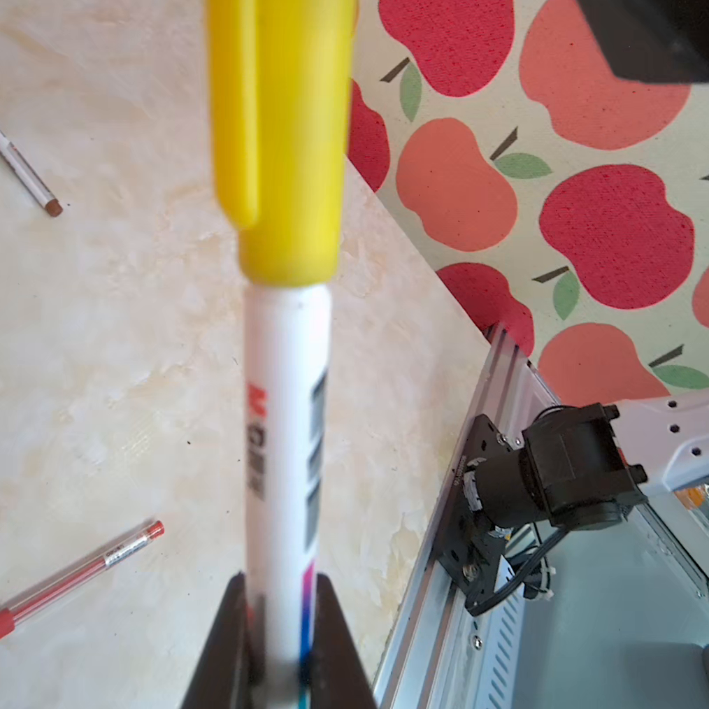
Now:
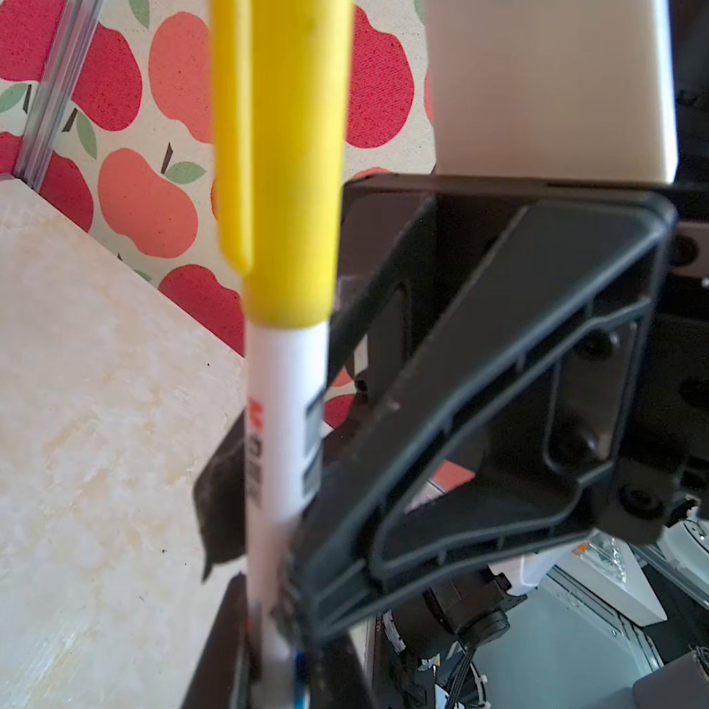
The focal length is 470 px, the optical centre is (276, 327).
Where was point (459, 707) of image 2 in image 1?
[521, 586]
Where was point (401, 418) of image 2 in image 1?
moved
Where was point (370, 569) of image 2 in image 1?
moved
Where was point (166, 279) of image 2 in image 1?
hidden
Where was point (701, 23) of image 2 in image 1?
out of view
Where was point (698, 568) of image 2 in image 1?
out of view
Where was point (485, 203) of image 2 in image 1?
moved
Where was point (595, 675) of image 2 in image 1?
[666, 619]
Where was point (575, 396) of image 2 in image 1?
moved
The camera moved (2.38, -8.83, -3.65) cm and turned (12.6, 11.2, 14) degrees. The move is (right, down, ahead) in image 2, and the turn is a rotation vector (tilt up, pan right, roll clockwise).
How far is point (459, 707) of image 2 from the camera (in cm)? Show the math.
Same point in image 1: (521, 586)
Lens distortion: small, but non-square pixels can throw off triangulation
Depth by eye ≈ 49.1 cm
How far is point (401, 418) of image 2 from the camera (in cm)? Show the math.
Same point in image 1: it moved, so can't triangulate
Depth by eye ≈ 6.8 cm
